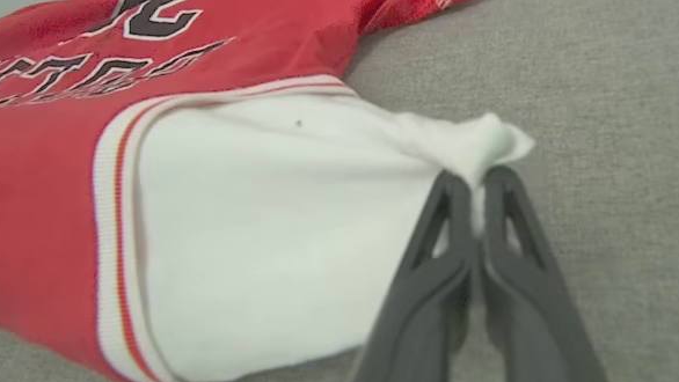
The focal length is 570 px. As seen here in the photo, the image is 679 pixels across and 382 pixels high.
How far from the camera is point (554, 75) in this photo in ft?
0.675

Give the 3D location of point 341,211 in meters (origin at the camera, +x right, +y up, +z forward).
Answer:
(0.001, -0.004, 0.135)

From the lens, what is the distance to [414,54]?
0.805 ft

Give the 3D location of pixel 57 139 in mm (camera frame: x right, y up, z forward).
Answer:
(-81, 16, 186)

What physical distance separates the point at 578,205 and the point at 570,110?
0.141 feet

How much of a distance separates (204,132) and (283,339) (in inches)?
2.19

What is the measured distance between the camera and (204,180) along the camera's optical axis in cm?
15.4

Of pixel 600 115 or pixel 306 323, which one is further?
pixel 600 115

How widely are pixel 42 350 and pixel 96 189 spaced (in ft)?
0.243

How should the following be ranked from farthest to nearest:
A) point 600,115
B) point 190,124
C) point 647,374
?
point 600,115
point 190,124
point 647,374

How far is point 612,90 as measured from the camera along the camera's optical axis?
0.190 m

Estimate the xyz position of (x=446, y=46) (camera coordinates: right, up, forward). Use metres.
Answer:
(0.046, 0.064, 0.243)

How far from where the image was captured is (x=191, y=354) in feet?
0.520

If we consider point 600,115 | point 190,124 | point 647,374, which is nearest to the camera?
point 647,374

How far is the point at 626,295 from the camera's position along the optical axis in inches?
5.64

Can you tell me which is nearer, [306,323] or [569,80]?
[306,323]

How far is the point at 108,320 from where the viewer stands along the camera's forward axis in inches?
6.53

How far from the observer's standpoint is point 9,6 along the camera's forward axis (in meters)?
0.583

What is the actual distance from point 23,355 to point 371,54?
16.9 cm

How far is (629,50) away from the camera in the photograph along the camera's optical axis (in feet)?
0.658

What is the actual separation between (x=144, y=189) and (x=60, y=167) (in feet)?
0.111

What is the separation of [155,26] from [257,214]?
0.223 metres

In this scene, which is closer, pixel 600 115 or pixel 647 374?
pixel 647 374
